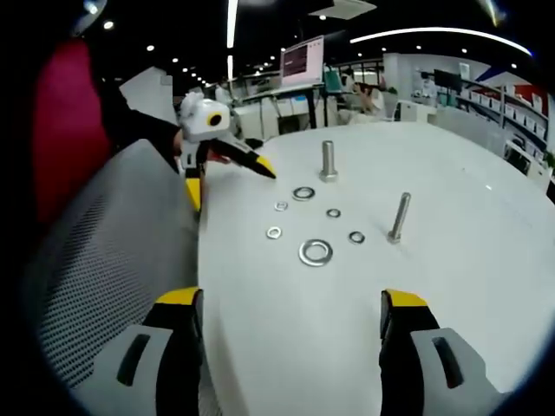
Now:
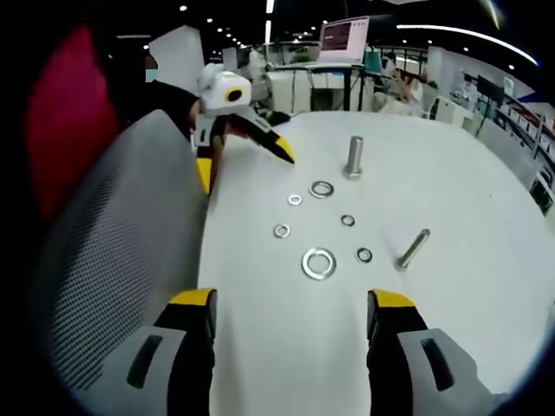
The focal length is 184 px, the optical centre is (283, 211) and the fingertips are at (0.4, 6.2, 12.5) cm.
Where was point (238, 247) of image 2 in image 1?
[233, 253]
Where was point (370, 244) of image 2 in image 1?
[360, 228]
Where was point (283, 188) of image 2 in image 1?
[268, 199]
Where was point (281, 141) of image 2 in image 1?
[261, 159]
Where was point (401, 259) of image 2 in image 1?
[392, 231]
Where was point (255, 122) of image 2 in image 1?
[235, 145]
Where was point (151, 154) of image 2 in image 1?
[140, 177]
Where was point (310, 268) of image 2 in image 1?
[308, 257]
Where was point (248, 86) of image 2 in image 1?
[226, 111]
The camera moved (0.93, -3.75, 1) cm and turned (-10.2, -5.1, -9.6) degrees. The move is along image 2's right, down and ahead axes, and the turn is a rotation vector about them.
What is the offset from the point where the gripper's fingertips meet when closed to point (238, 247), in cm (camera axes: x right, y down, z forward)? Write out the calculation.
Match in image 1: (233, 253)
Lens distortion: small
With the camera's turn undone = (233, 253) rotated by (10.2, 5.1, 9.6) degrees = (248, 212)
Disparity in y = 212 - 247 = -35 px
Pixels from centre = 212 - 211 = 1 px
Depth = (focal length * move down - pixels from centre * move ahead) / disparity = (184 * (-3.75) - 1 * 1) / (-35) = (-690 - 1) / (-35) = -691 / (-35) = 19.7 cm
Right of the camera: about -5.0 cm
Down from the camera: about 4.0 cm
Offset = (right, down, depth) - fingertips = (-5.0, 4.0, 19.7) - (0.4, 6.2, 12.5) = (-5.4, -2.2, 7.2) cm
Would closing now pinch that exact spot? no
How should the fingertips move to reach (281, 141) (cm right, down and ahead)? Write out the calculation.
Match in image 1: (261, 159)
Lens distortion: small
With the camera's turn undone = (261, 159) rotated by (10.2, 5.1, 9.6) degrees = (289, 120)
Disparity in y = 120 - 141 = -21 px
Pixels from centre = 120 - 211 = -91 px
Depth = (focal length * move down - pixels from centre * move ahead) / disparity = (184 * (-3.75) - (-91) * 1) / (-21) = (-690 - (-91)) / (-21) = -599 / (-21) = 28.5 cm
Right of the camera: about -0.4 cm
Down from the camera: about -11.3 cm
Offset = (right, down, depth) - fingertips = (-0.4, -11.3, 28.5) - (0.4, 6.2, 12.5) = (-0.8, -17.5, 16.0) cm
Would closing now pinch that exact spot? no
